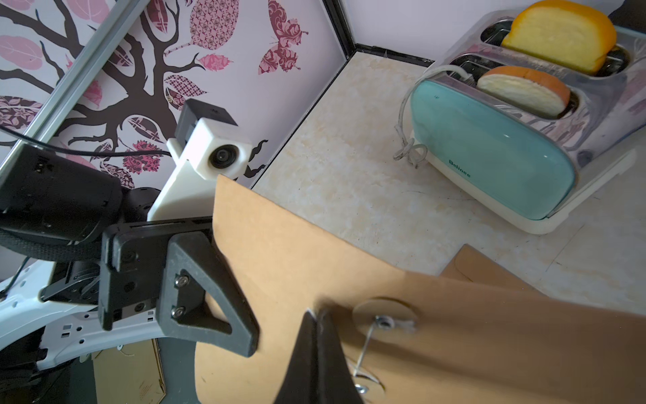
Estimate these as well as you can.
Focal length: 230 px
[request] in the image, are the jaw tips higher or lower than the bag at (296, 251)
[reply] Lower
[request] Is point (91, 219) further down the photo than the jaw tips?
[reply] No
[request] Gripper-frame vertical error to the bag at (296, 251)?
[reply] Up: 21 millimetres
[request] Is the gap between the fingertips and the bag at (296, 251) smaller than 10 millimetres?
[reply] No
